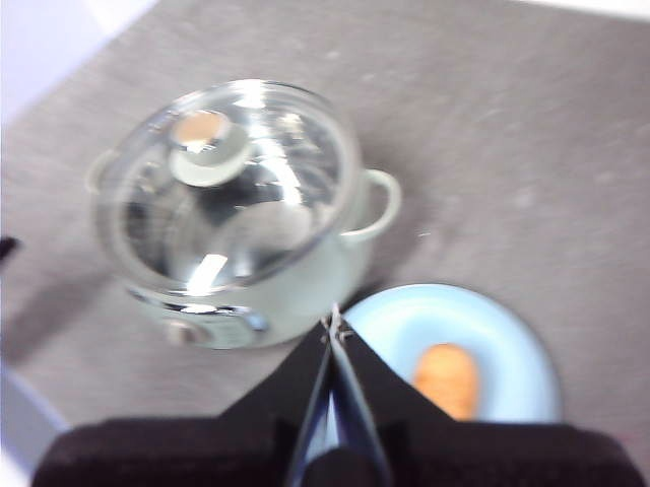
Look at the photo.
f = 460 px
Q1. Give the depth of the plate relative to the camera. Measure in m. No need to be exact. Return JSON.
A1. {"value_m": 0.41}

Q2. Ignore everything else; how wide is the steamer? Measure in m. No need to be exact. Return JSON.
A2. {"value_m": 0.23}

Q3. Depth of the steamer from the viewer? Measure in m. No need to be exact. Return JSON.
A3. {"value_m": 0.53}

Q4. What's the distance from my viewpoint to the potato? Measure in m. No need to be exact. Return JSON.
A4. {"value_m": 0.36}

